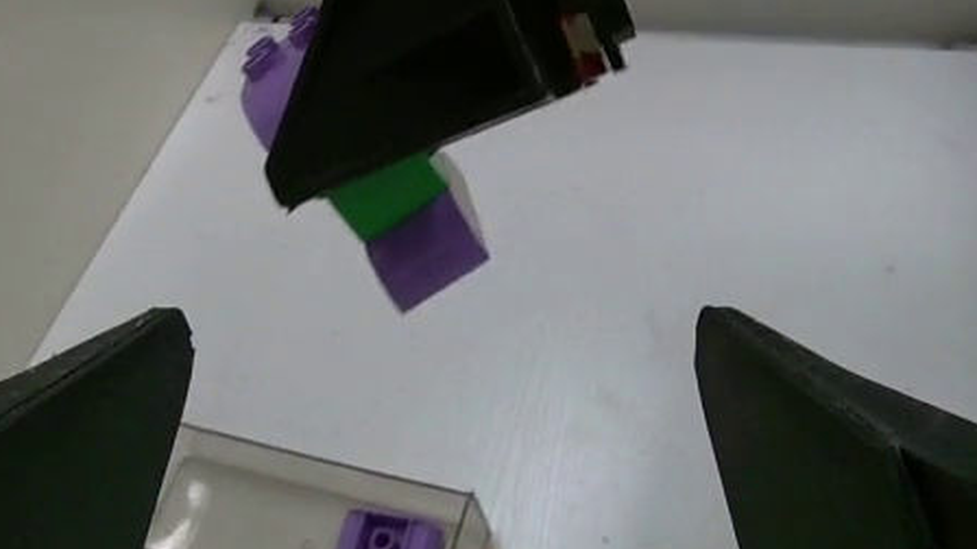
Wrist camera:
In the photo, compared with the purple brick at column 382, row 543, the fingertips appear higher.
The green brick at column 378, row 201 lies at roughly 245 mm from the camera.
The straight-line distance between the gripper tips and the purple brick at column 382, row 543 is 402 mm.
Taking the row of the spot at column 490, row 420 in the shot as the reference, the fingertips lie above it.
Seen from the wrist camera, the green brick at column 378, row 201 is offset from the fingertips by 20 mm to the left.
